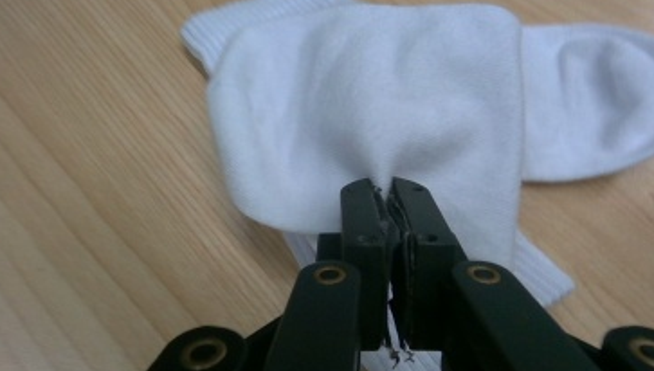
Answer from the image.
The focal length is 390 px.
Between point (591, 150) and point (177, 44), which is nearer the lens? point (591, 150)
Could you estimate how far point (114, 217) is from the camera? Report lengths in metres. 0.145 meters
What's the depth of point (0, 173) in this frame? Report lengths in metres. 0.154 meters
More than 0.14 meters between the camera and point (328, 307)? no
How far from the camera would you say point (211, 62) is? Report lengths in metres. 0.171 meters
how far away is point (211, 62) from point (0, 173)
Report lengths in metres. 0.090 meters
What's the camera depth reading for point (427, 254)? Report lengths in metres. 0.073 meters
